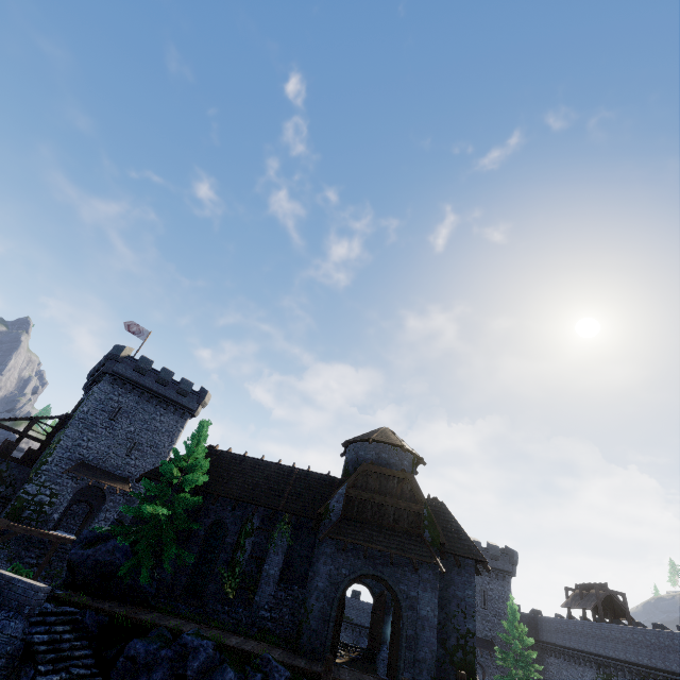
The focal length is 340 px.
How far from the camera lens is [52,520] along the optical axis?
29250mm

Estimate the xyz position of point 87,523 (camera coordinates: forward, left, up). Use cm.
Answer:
(3150, 2338, -1698)

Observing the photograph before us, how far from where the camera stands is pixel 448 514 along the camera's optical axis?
22.5 m

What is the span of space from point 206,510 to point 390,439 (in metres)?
13.1

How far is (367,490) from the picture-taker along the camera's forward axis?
1961 cm

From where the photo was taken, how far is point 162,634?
13.2 meters

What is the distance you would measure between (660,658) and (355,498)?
31.6m

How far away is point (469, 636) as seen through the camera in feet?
59.4

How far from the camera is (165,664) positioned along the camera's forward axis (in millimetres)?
12141

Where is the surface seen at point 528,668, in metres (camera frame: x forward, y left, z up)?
(34.16, -18.95, -33.04)

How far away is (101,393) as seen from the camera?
34562 mm

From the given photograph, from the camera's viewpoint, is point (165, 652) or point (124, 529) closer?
point (165, 652)

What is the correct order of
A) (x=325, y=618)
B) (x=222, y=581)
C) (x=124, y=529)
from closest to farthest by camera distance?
1. (x=325, y=618)
2. (x=124, y=529)
3. (x=222, y=581)

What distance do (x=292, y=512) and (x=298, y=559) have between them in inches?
98.5

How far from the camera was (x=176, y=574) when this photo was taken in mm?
19516

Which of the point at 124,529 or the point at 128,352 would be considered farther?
the point at 128,352

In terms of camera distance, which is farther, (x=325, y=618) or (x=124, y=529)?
(x=124, y=529)

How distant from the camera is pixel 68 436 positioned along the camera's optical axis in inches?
1251

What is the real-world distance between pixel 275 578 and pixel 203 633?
6570 millimetres

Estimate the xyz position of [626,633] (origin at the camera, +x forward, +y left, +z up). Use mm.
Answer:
(31344, -26397, -27083)

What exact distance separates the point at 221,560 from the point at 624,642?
38.2 metres

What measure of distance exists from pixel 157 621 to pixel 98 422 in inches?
1000

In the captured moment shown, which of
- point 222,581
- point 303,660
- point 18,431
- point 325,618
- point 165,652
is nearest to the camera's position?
point 165,652
